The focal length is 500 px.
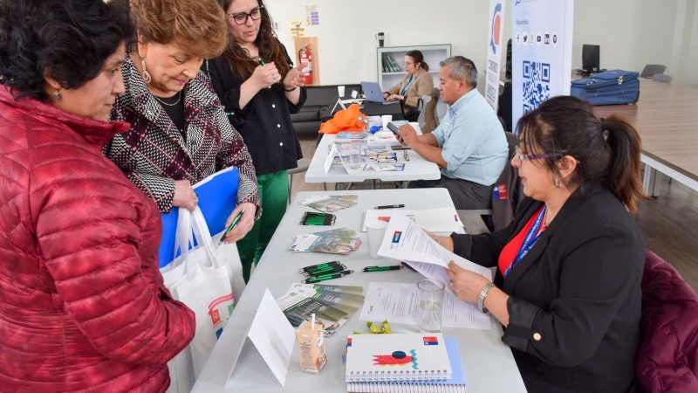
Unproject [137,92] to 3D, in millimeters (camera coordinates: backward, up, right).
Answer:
(-1362, 281, -571)

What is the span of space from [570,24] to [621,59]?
617 centimetres

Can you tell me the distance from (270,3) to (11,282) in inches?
293

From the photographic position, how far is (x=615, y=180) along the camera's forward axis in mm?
1312

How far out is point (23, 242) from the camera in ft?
2.80

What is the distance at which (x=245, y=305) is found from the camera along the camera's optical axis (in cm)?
148

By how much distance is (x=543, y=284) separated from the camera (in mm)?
1295

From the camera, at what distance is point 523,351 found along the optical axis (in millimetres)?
1285

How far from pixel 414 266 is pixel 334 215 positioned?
2.35 feet

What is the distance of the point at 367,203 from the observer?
7.39 feet

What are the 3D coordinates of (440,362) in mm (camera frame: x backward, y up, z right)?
(-1115, -367, 201)

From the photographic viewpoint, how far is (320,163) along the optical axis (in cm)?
302

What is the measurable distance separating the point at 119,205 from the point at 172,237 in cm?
57

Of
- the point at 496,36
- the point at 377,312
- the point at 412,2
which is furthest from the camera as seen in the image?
the point at 412,2

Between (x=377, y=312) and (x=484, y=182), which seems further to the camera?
(x=484, y=182)

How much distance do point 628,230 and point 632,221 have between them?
2.4 inches

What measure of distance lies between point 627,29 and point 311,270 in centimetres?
758

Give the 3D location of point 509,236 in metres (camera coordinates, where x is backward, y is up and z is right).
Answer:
(-1.69, -0.13, 0.54)

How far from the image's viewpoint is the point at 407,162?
300 cm

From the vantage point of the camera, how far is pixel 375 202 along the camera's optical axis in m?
2.26

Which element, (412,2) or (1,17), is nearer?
(1,17)

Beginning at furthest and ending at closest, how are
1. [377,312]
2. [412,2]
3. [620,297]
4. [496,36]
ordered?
[412,2] → [496,36] → [377,312] → [620,297]

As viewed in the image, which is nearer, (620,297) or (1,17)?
(1,17)
